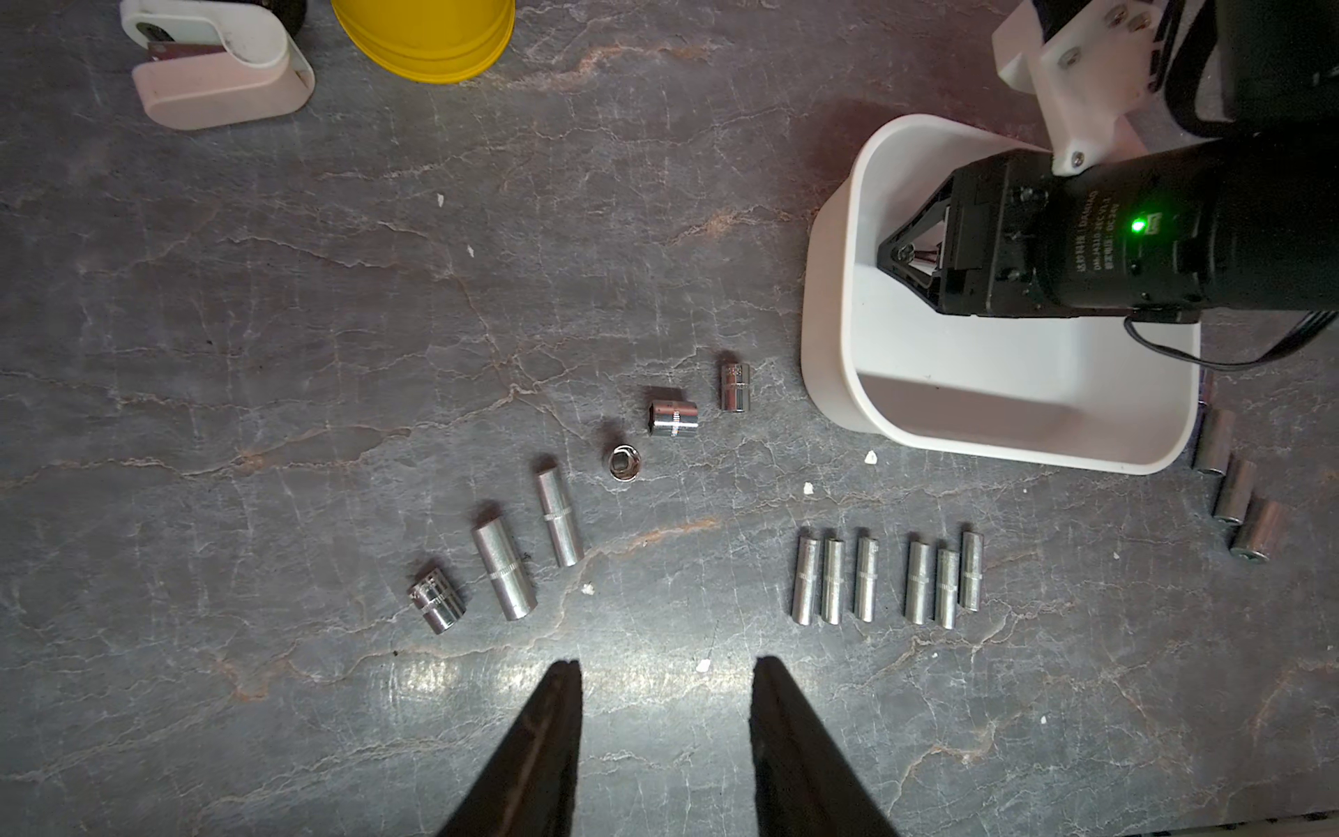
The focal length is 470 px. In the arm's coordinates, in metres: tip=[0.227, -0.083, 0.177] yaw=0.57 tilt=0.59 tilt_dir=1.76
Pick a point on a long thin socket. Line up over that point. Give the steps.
Long thin socket: pixel (806, 565)
Spot straight below the gripper: (591, 535)
Offset right in the picture ≈ 0.127 m
Offset up in the picture ≈ -0.021 m
Picture right, in the arm's axes = (cos(yaw), sin(yaw)) = (cos(0.57), sin(0.57)) = (0.842, 0.540)
Picture up, in the arm's axes = (-sin(yaw), cos(yaw)) = (-0.540, 0.842)
Move = offset right * picture right + offset up * picture up = 0.127 * (0.842, 0.540) + (-0.021) * (-0.540, 0.842) = (0.118, 0.051) m
Goal = tip + move = (0.227, -0.083) + (0.118, 0.051) = (0.345, -0.032) m
Distance to move = sqrt(0.118^2 + 0.051^2) = 0.129 m
Lined up before the move (within 0.02 m)? 0.129 >= 0.02, so no
